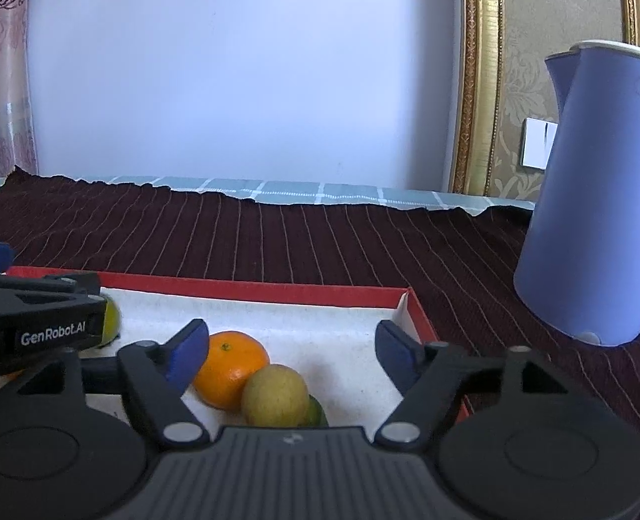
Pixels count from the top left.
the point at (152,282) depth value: 23 centimeters
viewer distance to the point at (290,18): 66 centimeters
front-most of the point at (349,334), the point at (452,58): The point at (349,334)
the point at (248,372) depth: 17 centimeters
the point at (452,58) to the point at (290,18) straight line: 35 centimeters
